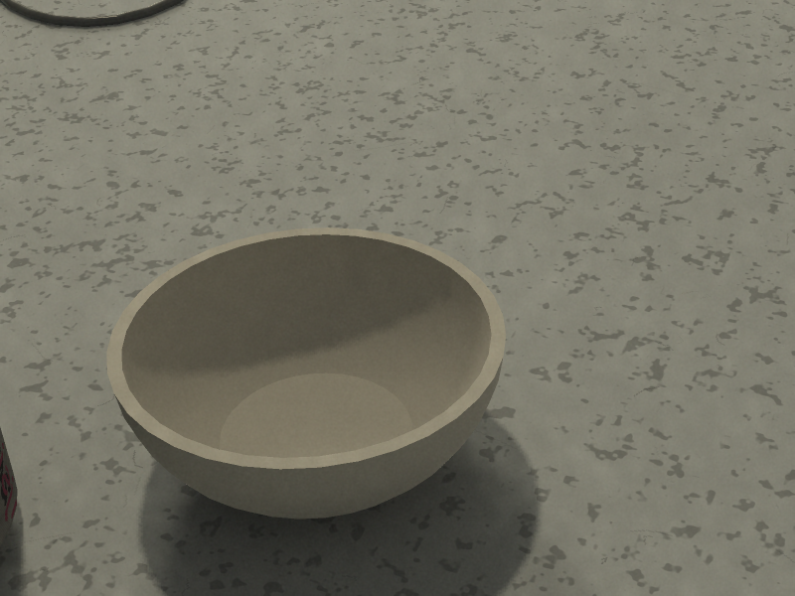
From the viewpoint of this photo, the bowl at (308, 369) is 29.2 cm away.
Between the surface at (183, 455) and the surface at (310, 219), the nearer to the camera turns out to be the surface at (183, 455).
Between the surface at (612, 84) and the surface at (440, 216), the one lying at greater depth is the surface at (612, 84).
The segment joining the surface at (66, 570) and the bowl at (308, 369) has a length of 7.3 cm.
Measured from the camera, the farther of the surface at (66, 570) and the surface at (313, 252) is the surface at (313, 252).
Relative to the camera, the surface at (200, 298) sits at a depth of 28.4 cm.
